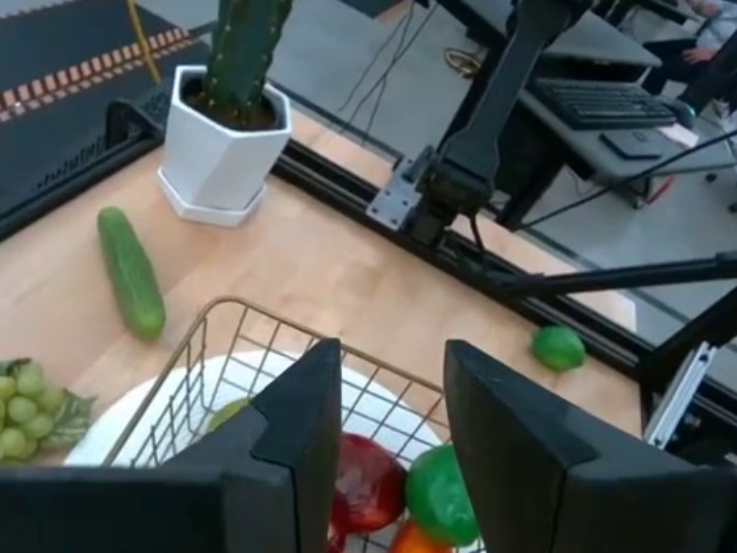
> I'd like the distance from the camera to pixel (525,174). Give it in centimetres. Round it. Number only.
171
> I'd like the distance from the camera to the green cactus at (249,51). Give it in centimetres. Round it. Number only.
49
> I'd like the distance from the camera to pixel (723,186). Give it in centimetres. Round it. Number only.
398
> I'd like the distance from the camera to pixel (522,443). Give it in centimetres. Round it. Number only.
7
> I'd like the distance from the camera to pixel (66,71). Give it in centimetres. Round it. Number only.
200
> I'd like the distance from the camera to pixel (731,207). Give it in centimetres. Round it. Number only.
375
